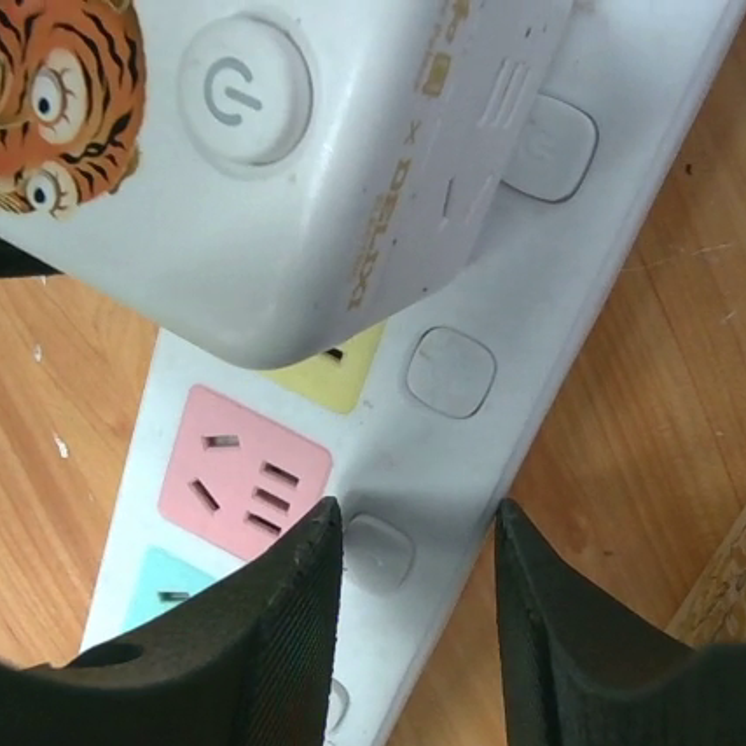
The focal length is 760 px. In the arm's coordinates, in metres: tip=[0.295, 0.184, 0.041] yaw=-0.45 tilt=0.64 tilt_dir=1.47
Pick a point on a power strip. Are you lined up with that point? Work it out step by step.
Power strip: pixel (393, 427)
Spot straight below the gripper: (420, 513)
Gap right in the picture ≈ -0.003 m
Gap up in the picture ≈ 0.018 m
Picture right, in the arm's axes = (cos(yaw), sin(yaw)) = (cos(-0.45), sin(-0.45)) = (0.900, -0.435)
Picture up, in the arm's axes = (-sin(yaw), cos(yaw)) = (0.435, 0.900)
Move = gap right × picture right + gap up × picture up = -0.003 × (0.900, -0.435) + 0.018 × (0.435, 0.900) = (0.005, 0.018) m
Goal = tip + move = (0.295, 0.184) + (0.005, 0.018) = (0.300, 0.202) m
Distance to move = √(0.005² + 0.018²) = 0.019 m
Lined up (within 0.02 m)? 0.019 < 0.02, so yes
